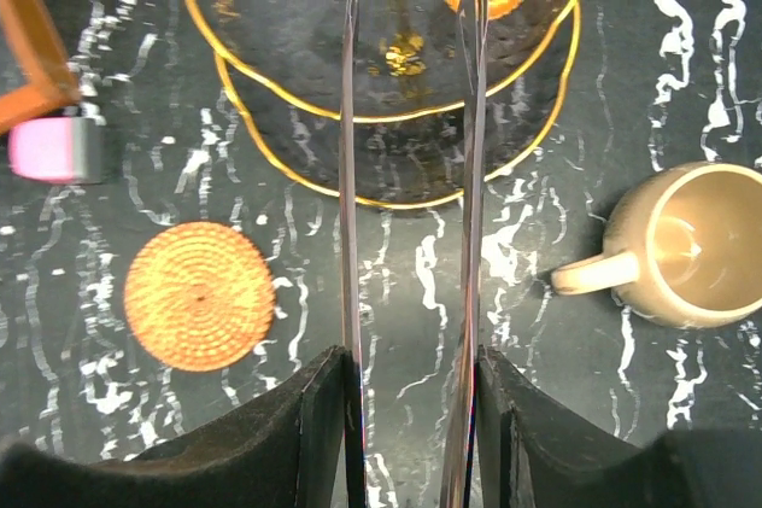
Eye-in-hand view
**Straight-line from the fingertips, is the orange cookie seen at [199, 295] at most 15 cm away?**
no

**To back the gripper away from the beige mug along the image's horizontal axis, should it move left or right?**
left

